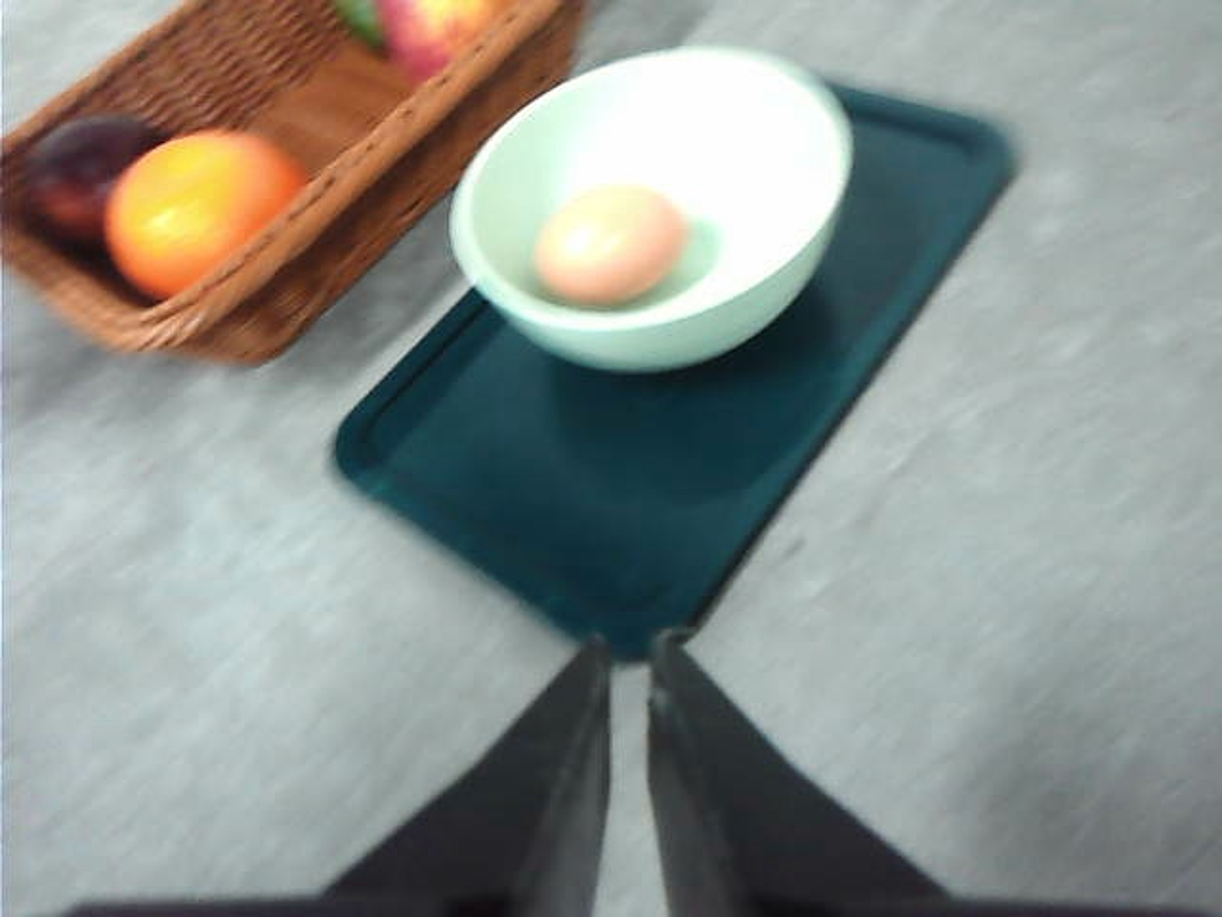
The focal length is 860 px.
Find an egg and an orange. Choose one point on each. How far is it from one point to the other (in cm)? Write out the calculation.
Egg: at (613, 243), depth ~ 30.8 cm
Orange: at (201, 191), depth ~ 33.6 cm
Offset across the image ~ 16.2 cm
Depth offset = 33.6 - 30.8 = 2.8 cm
Straight-line distance = sqrt(offset across the image**2 + depth offset**2) = sqrt(16.2**2 + 2.8**2) = 16.4 cm
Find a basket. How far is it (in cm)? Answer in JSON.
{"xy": [273, 67], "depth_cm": 46.2}
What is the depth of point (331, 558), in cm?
31.0
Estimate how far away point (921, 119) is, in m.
0.36
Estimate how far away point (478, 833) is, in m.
0.07
